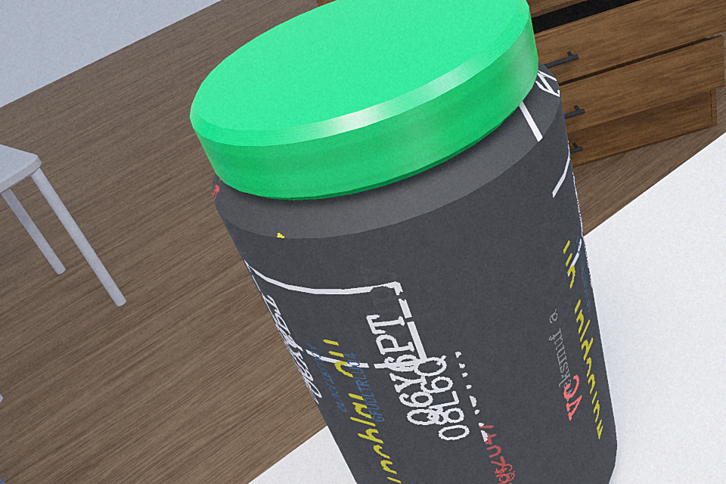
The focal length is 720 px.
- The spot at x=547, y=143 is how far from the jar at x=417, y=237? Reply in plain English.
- Estimated: 3.2 cm.
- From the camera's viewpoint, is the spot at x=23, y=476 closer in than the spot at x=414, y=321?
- no
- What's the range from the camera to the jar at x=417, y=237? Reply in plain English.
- The depth is 12.8 cm.
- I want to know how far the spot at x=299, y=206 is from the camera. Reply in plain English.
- It's about 13.2 cm away.
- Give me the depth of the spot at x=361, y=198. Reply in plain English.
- Maybe 12.7 cm.
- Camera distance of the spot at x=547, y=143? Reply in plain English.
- Maybe 13.6 cm.
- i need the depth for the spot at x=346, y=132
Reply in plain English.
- Roughly 11.9 cm.
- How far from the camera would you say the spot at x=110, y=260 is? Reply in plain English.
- About 216.5 cm from the camera.
